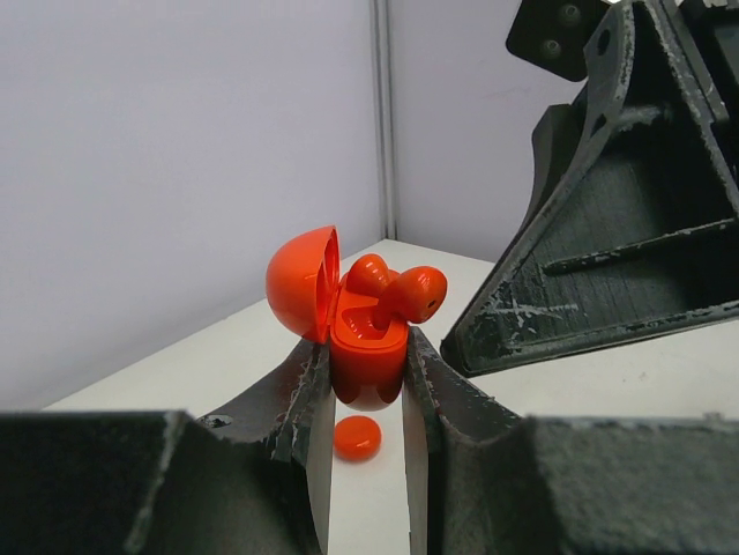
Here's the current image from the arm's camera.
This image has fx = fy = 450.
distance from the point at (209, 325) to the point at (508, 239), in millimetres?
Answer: 540 mm
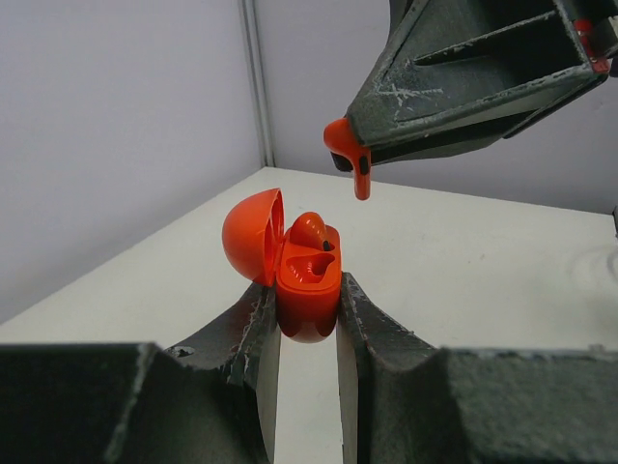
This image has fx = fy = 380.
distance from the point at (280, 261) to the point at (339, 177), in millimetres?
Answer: 732 mm
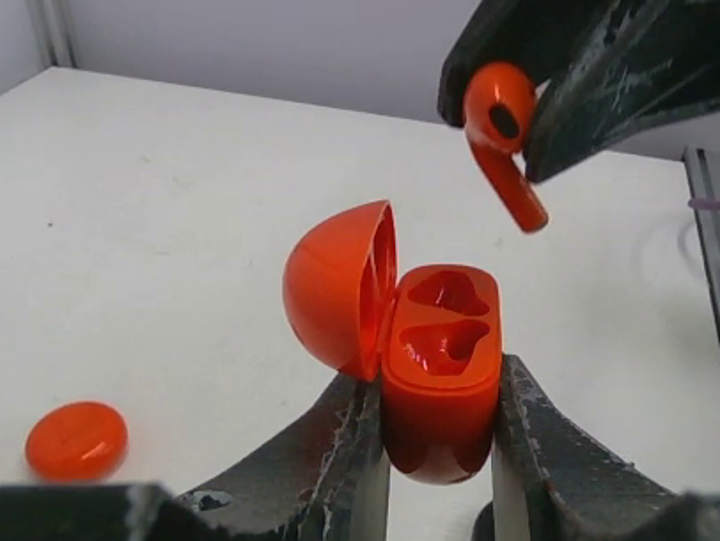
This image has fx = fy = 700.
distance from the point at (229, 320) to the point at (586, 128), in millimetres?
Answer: 393 mm
